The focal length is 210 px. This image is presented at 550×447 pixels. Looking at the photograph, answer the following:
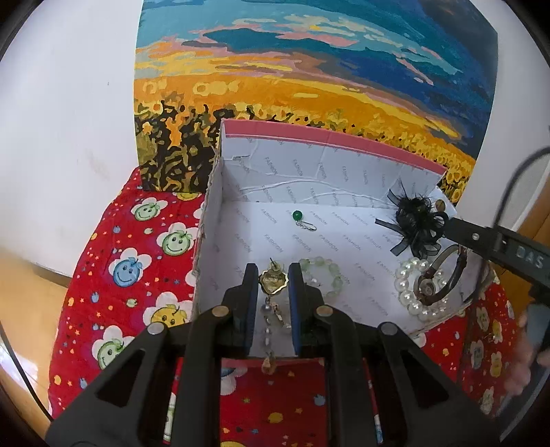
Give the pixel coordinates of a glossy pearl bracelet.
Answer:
(410, 284)

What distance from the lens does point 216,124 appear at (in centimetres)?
18.2

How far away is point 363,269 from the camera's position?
0.572 feet

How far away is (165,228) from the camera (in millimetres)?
180

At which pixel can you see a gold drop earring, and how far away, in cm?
[273,281], 12.2 cm

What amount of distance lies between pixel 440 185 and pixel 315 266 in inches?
9.85

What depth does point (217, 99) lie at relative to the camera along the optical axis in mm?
167

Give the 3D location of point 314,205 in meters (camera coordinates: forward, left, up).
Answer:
(0.232, -0.047, 0.016)

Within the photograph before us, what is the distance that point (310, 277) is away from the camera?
161mm

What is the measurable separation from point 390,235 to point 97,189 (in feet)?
1.44

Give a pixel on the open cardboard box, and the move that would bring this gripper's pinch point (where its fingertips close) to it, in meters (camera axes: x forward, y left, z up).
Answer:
(275,161), offset (0.061, -0.003, 0.089)

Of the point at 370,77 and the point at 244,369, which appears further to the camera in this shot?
the point at 370,77

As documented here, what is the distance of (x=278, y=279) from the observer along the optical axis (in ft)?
0.40

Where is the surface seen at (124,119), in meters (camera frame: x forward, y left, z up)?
(0.202, 0.192, 0.130)

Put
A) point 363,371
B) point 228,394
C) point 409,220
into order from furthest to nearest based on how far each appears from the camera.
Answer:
point 409,220
point 228,394
point 363,371

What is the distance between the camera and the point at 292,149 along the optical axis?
18.3cm

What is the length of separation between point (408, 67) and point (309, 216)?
207mm

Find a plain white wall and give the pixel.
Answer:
(69,120)

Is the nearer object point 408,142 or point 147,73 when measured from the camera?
point 147,73

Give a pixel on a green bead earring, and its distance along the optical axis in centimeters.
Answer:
(297, 216), 20.6 centimeters

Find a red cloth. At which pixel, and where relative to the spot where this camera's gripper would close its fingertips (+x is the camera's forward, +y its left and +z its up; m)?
(113,292), offset (-0.008, 0.123, -0.022)

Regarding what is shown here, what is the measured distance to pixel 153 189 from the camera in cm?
21.5

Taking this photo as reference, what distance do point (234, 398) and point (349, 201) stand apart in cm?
22.6
